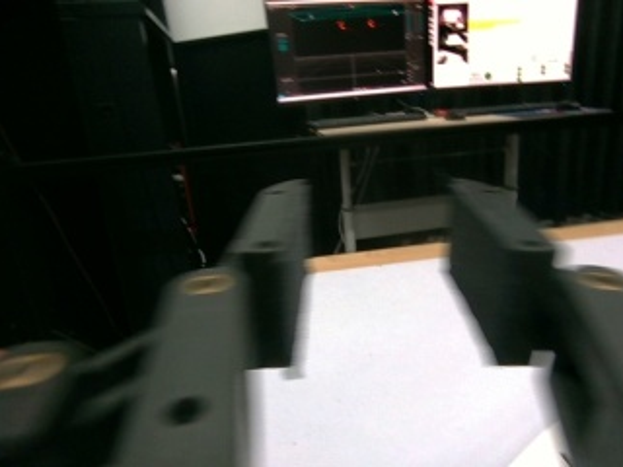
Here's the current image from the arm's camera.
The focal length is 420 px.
Query: Looking at this photo, is the spot at (78, 119) or the spot at (472, 438) farther from where the picture was taken?
A) the spot at (78, 119)
B) the spot at (472, 438)
Result: A)
Query: Which sits further from the lens, the spot at (520, 28) or the spot at (472, 143)?
A) the spot at (520, 28)
B) the spot at (472, 143)
Result: B)
Query: the camera and the spot at (540, 401) less than 0.52 meters apart?
A) No
B) Yes
Result: B)
Query: Looking at this photo, what's the depth of the spot at (172, 115)?
A) 2.1 meters
B) 8.0 meters
C) 15.8 meters
D) 4.1 meters
Result: A)
Query: please estimate depth for the spot at (470, 20)
A) 0.5 meters
B) 1.1 meters
C) 0.8 meters
D) 1.7 meters
Result: D)
